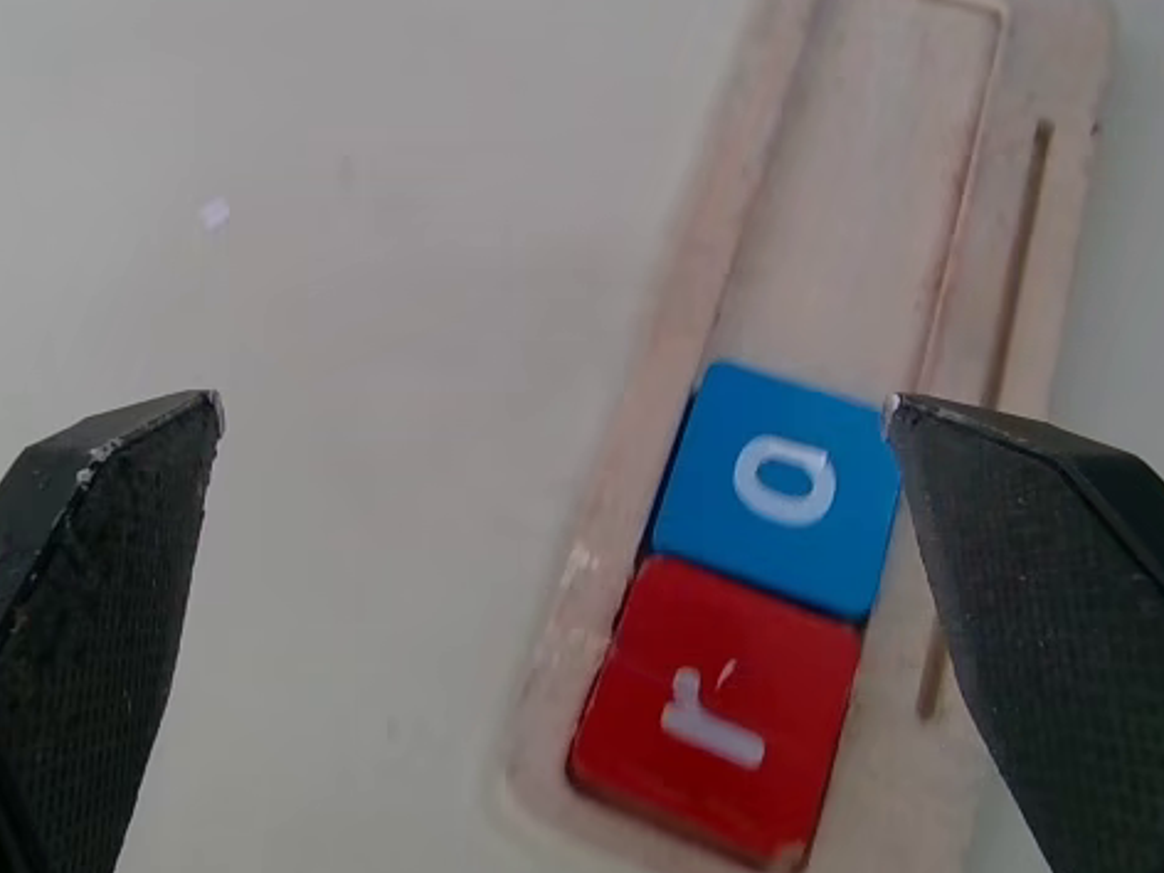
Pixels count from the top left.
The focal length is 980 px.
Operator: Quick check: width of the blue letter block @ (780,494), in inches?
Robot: 1.2 in
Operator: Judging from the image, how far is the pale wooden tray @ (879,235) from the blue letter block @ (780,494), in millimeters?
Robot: 52 mm
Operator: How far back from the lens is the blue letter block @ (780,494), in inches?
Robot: 5.5 in
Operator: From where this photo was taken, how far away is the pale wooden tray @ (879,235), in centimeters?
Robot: 16.2 cm
